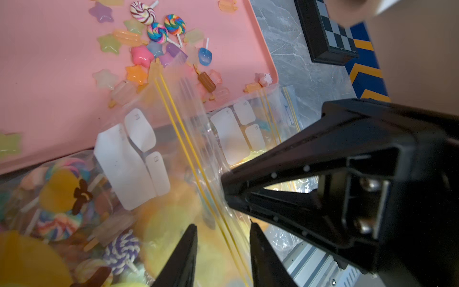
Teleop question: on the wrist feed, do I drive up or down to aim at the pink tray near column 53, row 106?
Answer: up
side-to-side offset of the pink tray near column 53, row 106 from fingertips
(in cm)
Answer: left 15.7 centimeters
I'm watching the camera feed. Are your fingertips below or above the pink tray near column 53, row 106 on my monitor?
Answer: below
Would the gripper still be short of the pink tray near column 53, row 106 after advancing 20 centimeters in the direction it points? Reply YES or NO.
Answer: NO
